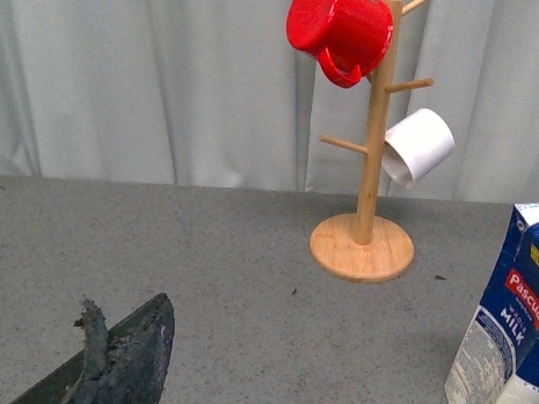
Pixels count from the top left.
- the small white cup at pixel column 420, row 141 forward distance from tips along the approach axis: 39.6 centimeters
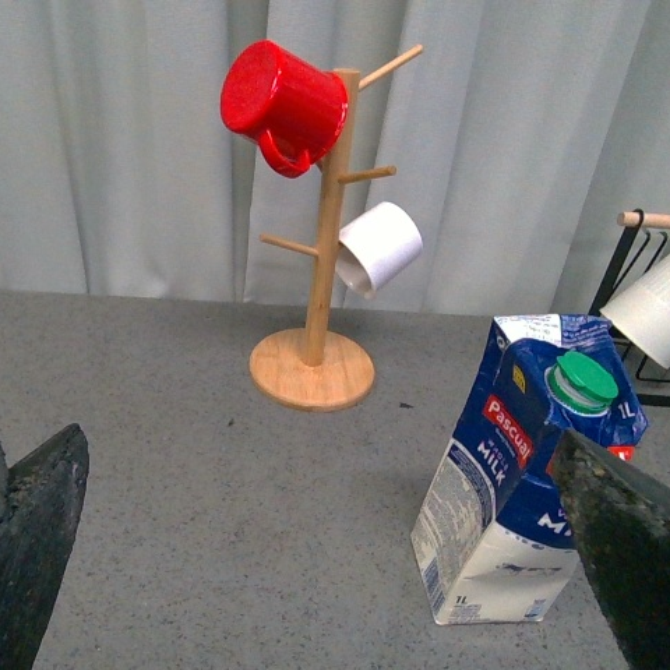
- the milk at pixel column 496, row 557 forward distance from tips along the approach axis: 12.8 centimeters
